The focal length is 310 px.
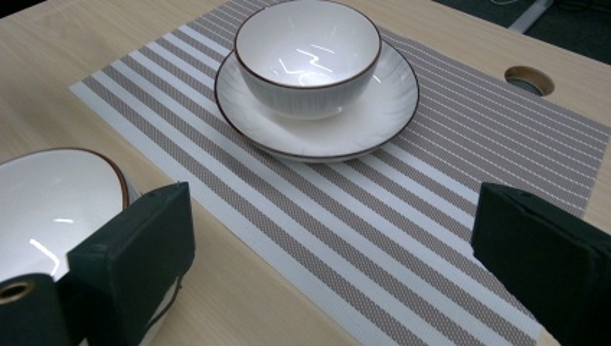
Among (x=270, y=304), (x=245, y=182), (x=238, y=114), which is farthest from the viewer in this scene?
(x=238, y=114)

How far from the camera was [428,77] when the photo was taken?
0.335m

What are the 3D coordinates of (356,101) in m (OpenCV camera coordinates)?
(0.050, -0.069, 0.303)

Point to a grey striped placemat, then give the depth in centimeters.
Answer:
[433,188], 25.7 centimeters

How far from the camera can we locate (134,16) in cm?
39.6

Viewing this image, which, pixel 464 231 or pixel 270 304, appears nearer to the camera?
pixel 270 304

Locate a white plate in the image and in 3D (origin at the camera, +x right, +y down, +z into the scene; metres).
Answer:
(375,114), at (0.065, -0.054, 0.291)

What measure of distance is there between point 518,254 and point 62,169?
196mm

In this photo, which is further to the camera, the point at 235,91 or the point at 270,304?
the point at 235,91

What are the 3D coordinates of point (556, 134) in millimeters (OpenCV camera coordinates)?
(236, -36, 291)

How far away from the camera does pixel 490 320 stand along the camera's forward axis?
20.2cm

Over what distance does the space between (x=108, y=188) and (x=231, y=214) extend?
0.098 metres

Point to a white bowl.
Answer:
(307, 55)

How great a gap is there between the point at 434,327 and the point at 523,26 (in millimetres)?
1764

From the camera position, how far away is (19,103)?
0.309 m

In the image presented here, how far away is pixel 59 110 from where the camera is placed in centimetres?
30.4

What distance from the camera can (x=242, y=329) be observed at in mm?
198

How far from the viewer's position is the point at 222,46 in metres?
0.361

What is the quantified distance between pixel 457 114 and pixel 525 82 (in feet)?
0.414

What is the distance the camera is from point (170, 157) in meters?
0.272
